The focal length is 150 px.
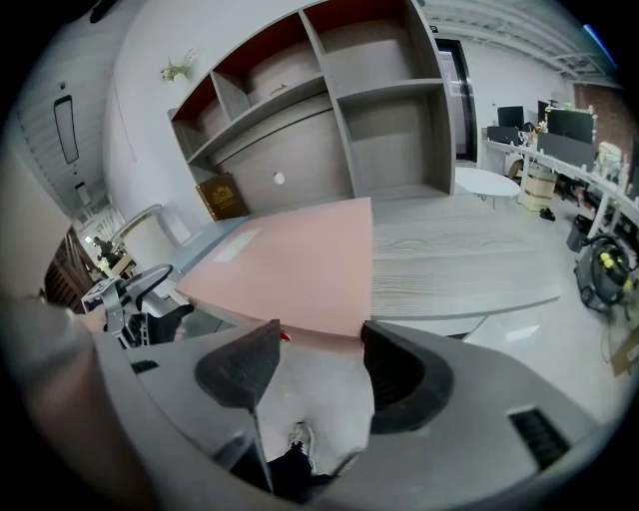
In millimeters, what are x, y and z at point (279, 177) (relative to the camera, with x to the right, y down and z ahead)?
(-175, -297, 556)

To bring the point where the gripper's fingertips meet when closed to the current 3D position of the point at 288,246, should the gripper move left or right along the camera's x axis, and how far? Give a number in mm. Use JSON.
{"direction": "left", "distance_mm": 41}

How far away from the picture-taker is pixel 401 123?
333 mm

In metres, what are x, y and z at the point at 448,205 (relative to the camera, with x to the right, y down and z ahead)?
(0.289, -0.105, 0.278)

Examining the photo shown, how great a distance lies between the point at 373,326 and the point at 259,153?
66.5cm

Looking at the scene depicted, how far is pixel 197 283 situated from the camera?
197mm

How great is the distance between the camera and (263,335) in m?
0.092

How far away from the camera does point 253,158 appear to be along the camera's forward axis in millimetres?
523

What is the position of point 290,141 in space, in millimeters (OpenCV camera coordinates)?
(-115, -386, 454)

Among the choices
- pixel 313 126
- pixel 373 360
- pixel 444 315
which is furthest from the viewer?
pixel 313 126

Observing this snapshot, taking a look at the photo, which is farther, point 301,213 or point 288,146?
point 288,146

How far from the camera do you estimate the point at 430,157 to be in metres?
0.364

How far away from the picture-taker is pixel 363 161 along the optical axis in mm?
438

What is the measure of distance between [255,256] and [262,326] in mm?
129

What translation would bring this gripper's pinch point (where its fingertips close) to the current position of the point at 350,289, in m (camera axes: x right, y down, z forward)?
(0.032, -0.019, 0.022)

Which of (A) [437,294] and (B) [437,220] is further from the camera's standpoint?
(B) [437,220]

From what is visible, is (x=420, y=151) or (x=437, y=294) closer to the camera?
(x=437, y=294)

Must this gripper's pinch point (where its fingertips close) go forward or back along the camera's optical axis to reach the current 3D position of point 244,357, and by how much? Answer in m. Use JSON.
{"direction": "back", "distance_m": 0.039}

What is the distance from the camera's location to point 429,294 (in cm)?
15.0

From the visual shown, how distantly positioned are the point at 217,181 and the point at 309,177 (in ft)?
1.336

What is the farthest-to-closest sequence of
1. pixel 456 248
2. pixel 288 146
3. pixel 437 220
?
pixel 288 146 → pixel 437 220 → pixel 456 248

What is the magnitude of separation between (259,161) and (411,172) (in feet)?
1.858

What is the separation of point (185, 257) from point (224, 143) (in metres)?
0.473

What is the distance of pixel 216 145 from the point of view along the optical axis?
1.438 feet

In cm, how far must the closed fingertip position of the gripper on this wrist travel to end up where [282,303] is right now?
4.2

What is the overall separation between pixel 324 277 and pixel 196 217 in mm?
1205

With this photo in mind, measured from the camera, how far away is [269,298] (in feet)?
0.462
